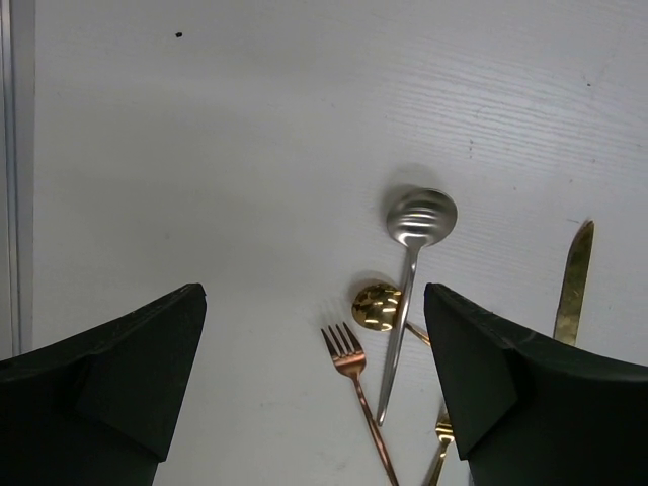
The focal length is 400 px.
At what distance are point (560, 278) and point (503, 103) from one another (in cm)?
14.1

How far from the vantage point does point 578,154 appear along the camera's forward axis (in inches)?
10.94

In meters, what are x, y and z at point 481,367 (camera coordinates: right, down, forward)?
(0.037, 0.028, 0.093)

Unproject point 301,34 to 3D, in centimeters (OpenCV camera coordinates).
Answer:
(-1.7, -14.1, 25.9)

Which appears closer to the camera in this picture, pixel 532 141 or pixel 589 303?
pixel 532 141

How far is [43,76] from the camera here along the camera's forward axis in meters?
0.269

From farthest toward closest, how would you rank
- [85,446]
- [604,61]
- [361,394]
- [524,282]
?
[361,394] → [524,282] → [604,61] → [85,446]

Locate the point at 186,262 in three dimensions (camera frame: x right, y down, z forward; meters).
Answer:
(-0.108, 0.011, 0.305)

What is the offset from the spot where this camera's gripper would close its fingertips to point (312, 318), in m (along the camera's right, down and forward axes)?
(-0.006, 0.039, 0.168)

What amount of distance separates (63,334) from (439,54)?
36.1 centimetres

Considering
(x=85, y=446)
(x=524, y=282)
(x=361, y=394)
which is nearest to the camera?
(x=85, y=446)

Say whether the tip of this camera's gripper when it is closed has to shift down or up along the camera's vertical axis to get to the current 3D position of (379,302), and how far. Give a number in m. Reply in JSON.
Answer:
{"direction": "down", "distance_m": 0.024}

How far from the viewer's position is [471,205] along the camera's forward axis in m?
0.289

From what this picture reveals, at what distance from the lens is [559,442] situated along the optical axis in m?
0.064

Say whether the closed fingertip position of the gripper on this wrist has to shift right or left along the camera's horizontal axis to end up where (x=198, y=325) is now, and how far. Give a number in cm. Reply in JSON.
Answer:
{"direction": "left", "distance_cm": 4.0}

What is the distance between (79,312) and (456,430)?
0.315 meters

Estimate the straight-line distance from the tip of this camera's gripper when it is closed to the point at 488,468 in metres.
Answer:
0.081

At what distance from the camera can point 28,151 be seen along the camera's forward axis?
0.958ft

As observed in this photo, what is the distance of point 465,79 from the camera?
0.265 metres

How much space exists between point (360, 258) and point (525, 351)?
0.222 m

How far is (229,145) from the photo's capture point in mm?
280

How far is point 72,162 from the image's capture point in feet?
0.936

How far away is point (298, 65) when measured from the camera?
0.264 meters

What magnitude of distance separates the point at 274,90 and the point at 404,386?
0.254 m

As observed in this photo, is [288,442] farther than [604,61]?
Yes

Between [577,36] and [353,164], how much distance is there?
0.167 metres

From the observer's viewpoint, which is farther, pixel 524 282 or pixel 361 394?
pixel 361 394
